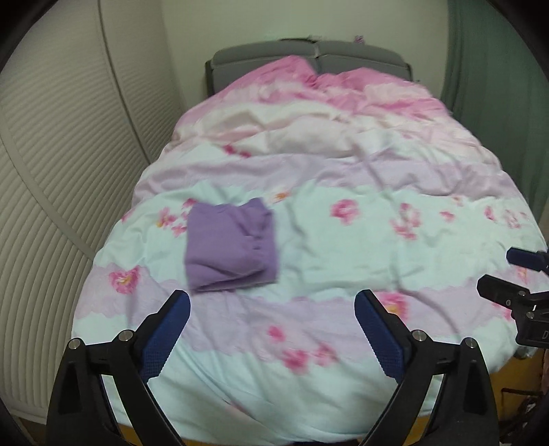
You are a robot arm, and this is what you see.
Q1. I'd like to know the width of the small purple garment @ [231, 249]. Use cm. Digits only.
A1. 15.9

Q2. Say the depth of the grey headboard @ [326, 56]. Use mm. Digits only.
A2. 1232

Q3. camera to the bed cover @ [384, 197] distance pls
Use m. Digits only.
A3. 0.450

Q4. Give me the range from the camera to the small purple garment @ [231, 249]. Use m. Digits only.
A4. 0.338

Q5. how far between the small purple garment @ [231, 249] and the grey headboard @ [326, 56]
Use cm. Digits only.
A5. 179.4

